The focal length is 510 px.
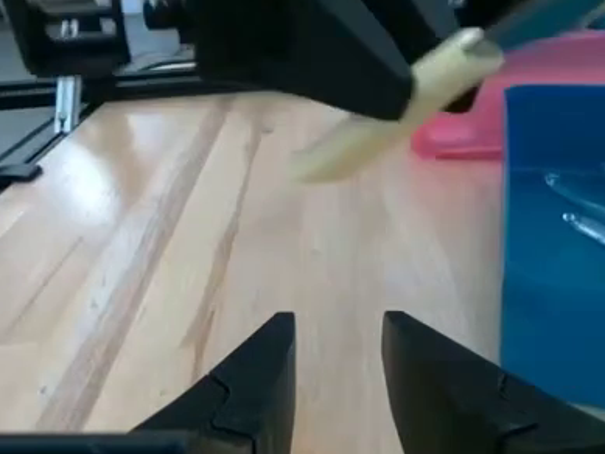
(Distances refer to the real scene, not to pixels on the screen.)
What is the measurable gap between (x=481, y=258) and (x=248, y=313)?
0.15m

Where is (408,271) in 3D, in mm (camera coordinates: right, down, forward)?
(64, 27, 311)

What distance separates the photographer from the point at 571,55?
544mm

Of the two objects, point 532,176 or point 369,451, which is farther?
point 532,176

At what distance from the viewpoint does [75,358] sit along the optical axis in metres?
0.26

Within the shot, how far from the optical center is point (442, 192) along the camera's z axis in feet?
1.29

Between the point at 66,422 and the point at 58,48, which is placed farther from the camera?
the point at 66,422

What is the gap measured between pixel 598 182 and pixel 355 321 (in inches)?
9.37

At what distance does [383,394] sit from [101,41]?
18.5 cm

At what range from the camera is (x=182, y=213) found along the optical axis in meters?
0.39

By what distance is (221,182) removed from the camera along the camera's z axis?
43.4 centimetres

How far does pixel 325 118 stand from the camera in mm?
551

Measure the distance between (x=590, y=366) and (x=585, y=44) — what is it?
17.69 inches

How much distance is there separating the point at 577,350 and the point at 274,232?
20.8 cm

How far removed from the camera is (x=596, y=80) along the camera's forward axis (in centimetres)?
53.8

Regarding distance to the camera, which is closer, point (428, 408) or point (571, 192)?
point (428, 408)

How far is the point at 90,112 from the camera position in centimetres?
63.2

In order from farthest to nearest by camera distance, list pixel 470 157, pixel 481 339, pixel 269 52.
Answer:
pixel 470 157, pixel 481 339, pixel 269 52

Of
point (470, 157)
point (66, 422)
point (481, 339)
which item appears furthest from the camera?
point (470, 157)

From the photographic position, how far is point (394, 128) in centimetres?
12.5

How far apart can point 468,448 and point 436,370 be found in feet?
0.04

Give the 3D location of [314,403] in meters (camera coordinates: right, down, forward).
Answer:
(0.006, 0.081, 0.229)

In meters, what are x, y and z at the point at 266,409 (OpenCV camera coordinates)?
(-0.005, 0.023, 0.064)
